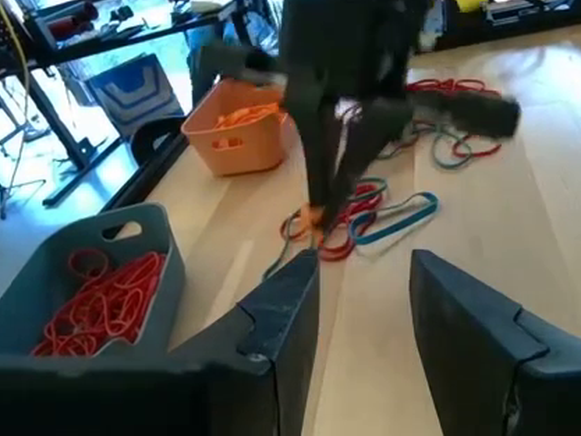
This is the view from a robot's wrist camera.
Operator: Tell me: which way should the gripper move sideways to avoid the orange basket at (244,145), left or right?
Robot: right
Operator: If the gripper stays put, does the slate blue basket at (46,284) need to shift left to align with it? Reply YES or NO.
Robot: NO
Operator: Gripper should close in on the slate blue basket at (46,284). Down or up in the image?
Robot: down
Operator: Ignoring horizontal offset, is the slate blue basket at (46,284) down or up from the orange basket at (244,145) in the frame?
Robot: down
